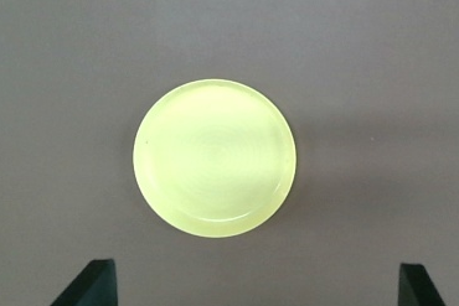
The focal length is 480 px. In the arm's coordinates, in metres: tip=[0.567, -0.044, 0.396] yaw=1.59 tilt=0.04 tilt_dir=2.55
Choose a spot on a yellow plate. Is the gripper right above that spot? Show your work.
Yellow plate: at (213, 149)
Spot straight below the gripper: (273, 121)
Offset right in the image ≈ -0.071 m
Offset up in the image ≈ -0.032 m
Image right, in the arm's axes = (cos(yaw), sin(yaw)) = (cos(1.59), sin(1.59)) = (-0.019, 1.000)
Image up, in the arm's axes = (-sin(yaw), cos(yaw)) = (-1.000, -0.019)
Move = offset right · image right + offset up · image up = -0.071 · (-0.019, 1.000) + (-0.032) · (-1.000, -0.019) = (0.033, -0.070) m
Target = tip + move = (0.567, -0.044) + (0.033, -0.070) = (0.600, -0.114) m
Length of the move = √(0.033² + (-0.070)²) = 0.077 m
Lined up (within 0.02 m)? 0.077 ≥ 0.02, so no
